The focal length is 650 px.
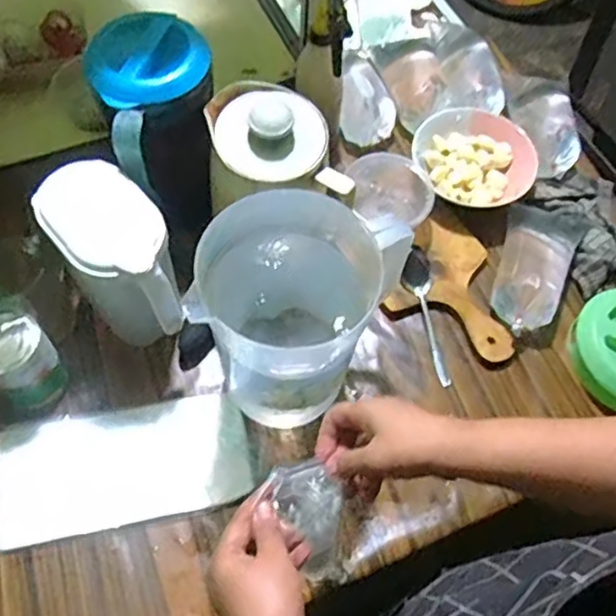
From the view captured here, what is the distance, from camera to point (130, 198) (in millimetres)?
644

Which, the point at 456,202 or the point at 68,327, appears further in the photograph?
the point at 456,202

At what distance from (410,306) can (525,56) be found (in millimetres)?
1721

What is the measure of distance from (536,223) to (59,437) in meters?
0.627

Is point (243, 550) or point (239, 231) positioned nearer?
point (243, 550)

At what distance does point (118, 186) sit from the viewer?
2.135 ft

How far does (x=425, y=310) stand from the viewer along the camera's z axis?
2.613ft

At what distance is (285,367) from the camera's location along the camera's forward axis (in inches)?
22.68

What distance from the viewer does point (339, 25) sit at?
2.405ft

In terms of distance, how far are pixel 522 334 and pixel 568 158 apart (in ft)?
0.861

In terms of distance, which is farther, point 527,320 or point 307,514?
point 527,320

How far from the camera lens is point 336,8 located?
72.3cm

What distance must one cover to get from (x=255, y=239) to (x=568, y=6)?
1.931 meters

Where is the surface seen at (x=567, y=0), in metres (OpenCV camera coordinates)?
(0.820, -0.972, 2.065)

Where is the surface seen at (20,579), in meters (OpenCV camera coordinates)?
(-0.281, 0.265, 0.638)

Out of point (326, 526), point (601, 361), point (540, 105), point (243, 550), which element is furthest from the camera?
point (540, 105)

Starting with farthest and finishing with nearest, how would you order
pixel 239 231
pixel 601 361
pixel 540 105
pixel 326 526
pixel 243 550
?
1. pixel 540 105
2. pixel 601 361
3. pixel 326 526
4. pixel 239 231
5. pixel 243 550

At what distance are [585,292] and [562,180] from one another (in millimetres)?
162

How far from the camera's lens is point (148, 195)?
649mm

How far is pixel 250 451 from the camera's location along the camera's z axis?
0.710 metres

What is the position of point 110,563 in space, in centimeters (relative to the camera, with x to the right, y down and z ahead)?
(-19.7, 25.5, 65.1)

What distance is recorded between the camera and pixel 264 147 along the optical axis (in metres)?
0.652

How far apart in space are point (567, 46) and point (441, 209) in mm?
1469
